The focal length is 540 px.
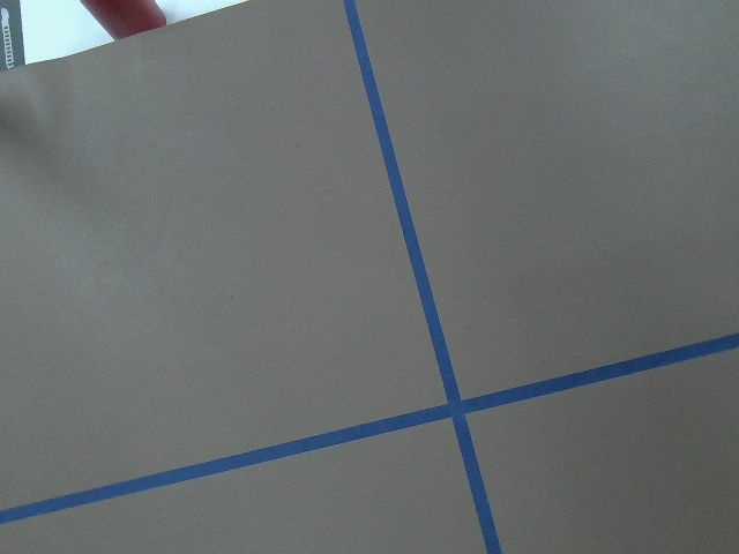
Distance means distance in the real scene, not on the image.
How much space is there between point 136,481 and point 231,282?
0.173 metres

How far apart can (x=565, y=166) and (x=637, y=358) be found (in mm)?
159

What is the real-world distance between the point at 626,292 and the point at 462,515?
206mm

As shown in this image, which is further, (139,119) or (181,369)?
(139,119)

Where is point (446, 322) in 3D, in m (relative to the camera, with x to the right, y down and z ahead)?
(0.059, 0.033, 0.418)

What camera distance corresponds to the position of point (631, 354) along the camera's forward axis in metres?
0.397

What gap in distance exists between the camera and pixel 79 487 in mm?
427

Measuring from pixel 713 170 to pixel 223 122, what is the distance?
0.407 m

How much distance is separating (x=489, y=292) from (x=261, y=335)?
0.605 ft

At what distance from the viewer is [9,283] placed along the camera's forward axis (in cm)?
47.2

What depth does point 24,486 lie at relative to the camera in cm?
43.2

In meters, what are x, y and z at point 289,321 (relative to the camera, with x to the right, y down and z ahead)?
(-0.065, 0.033, 0.434)

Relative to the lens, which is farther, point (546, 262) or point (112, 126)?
point (112, 126)

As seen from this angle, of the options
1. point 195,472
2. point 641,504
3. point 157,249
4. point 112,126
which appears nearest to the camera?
point 641,504

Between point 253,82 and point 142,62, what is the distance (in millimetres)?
113

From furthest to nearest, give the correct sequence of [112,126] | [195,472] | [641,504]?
[112,126], [195,472], [641,504]

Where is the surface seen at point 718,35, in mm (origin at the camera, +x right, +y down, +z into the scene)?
(288, -202, 440)

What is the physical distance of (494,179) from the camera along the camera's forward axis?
17.23 inches

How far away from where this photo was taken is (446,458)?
0.398 m

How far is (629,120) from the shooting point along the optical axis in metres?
0.434

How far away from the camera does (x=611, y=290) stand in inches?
16.07

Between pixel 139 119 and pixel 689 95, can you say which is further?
pixel 139 119

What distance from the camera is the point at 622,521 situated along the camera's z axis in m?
0.375
